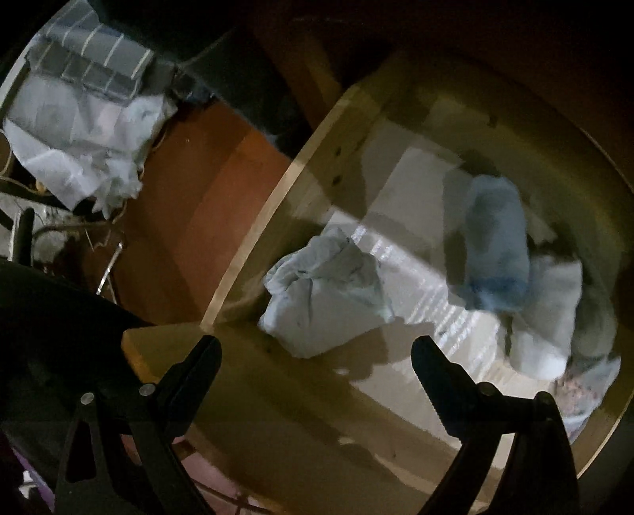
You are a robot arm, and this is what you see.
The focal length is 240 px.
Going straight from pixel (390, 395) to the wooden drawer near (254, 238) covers 162 mm.
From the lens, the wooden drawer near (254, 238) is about 143 mm away.
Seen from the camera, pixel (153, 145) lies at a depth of 703 mm.
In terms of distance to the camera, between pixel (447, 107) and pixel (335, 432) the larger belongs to pixel (447, 107).
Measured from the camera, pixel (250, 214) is 543 mm away.
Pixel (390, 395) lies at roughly 176 mm from the camera.
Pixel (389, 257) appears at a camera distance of 187 mm.
